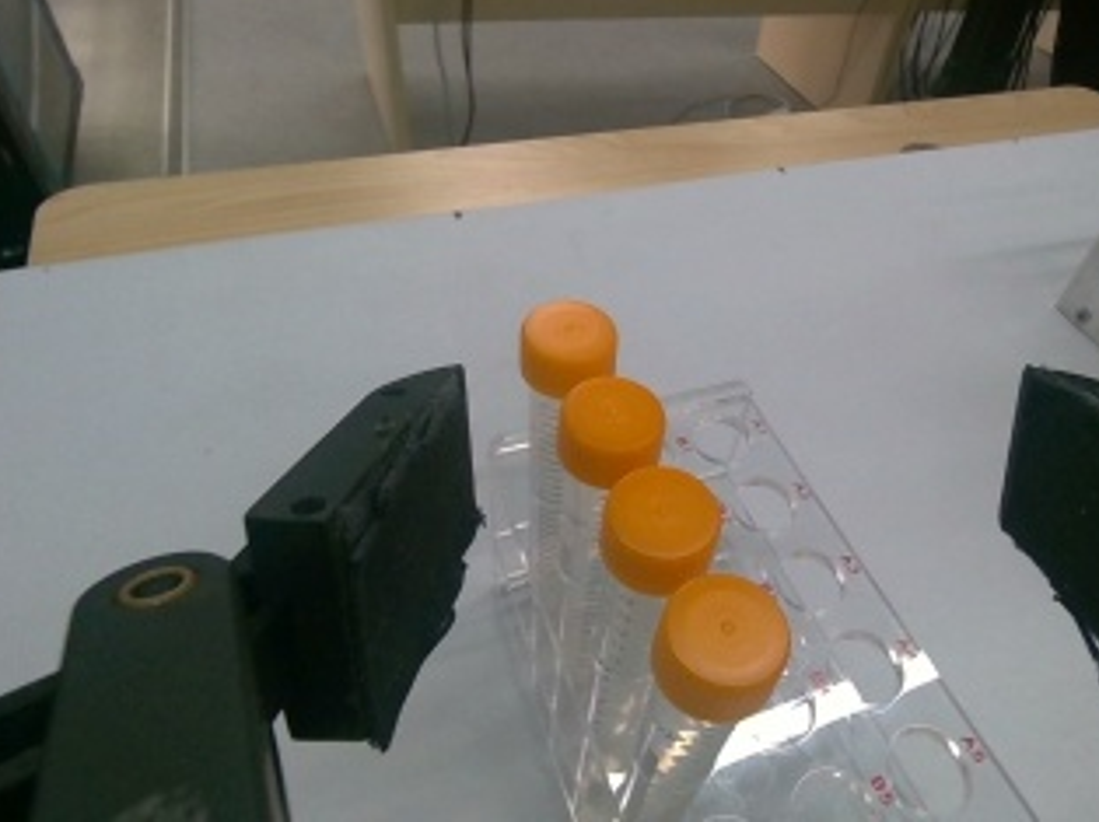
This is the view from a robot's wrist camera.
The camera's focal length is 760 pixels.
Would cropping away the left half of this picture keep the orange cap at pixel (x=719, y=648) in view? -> Yes.
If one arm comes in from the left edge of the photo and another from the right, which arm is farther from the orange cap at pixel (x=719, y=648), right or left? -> Left.
